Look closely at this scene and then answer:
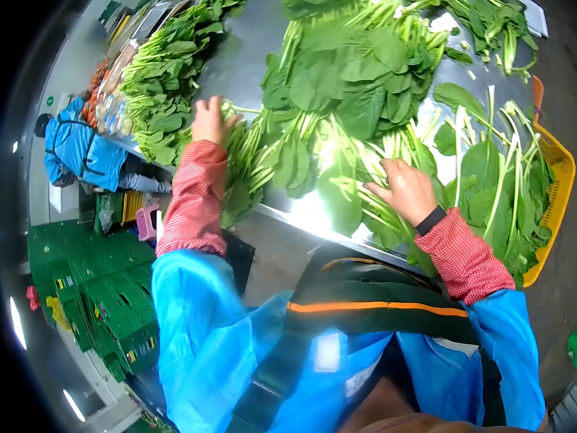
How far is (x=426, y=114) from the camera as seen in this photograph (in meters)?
0.446

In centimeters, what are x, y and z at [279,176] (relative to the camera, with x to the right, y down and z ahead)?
(-2.2, -9.1, 50.1)

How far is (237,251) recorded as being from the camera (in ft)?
5.100

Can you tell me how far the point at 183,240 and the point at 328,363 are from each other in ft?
0.842

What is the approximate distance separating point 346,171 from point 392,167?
0.155 meters

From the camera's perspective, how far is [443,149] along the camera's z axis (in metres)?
0.392

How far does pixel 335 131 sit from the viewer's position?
0.474 metres

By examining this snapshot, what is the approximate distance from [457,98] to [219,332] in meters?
0.630

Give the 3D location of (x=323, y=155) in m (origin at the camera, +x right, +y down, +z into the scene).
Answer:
(0.081, -0.146, 0.507)

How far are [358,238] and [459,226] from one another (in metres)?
0.269

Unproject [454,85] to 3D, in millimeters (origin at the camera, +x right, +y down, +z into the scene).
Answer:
(383, -327, 355)

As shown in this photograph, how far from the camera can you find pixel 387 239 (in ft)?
1.516

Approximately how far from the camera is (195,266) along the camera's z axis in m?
0.277

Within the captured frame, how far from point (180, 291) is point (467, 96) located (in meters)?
0.686

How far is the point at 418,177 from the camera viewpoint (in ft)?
1.011

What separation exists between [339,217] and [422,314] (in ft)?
0.993

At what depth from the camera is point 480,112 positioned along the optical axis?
33.9cm

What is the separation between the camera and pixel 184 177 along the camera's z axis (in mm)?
375
